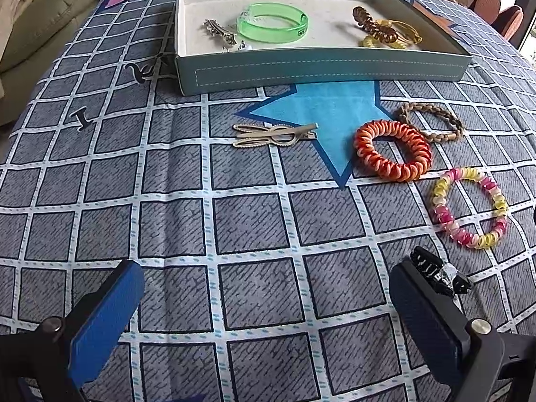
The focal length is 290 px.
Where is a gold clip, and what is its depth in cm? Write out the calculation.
Position in the image: (275, 135)
Edge pixels: (237, 136), (315, 135)
Apparent span = √((315 - 237)² + (136 - 135)²) = 78 px
Real span ≈ 5.3 cm
Distance = focal length · real span / apparent span = 290 · 5.3 / 78 = 19.7 cm
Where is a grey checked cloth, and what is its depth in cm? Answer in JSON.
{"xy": [252, 234], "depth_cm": 15.1}
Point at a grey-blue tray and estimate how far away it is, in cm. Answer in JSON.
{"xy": [323, 74], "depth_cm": 22.3}
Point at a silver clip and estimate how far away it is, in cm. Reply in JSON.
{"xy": [219, 31], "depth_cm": 25.7}
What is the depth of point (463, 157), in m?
0.193
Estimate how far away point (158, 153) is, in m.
0.180
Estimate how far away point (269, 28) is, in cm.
24.8
